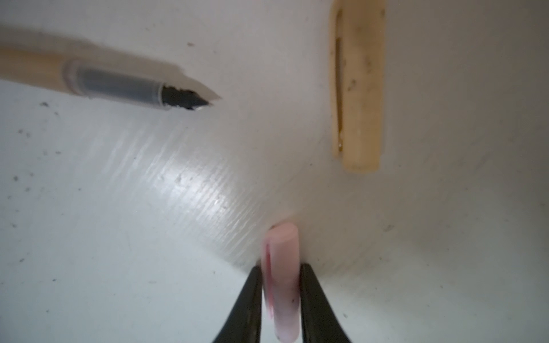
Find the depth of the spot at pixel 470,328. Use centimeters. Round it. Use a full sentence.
The z-distance from the camera to the spot at pixel 470,328 is 11 centimeters.
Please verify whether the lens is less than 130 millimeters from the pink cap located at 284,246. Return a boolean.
True
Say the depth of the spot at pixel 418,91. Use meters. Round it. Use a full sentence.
The z-distance from the camera to the spot at pixel 418,91 is 0.07 meters.
